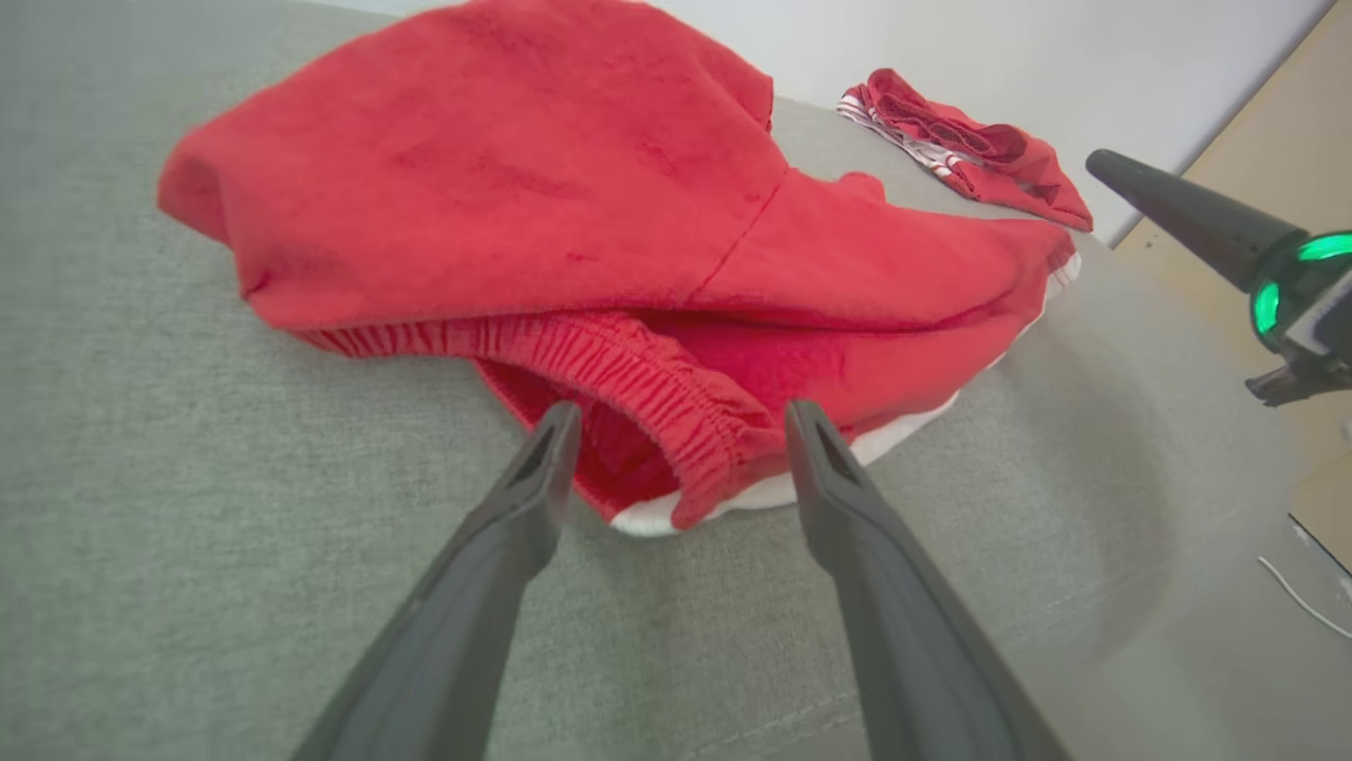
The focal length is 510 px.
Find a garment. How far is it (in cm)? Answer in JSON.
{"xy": [993, 162], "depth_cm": 39.6}
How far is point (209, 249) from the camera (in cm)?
14.5
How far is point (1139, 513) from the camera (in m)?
0.228
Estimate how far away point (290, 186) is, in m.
0.117
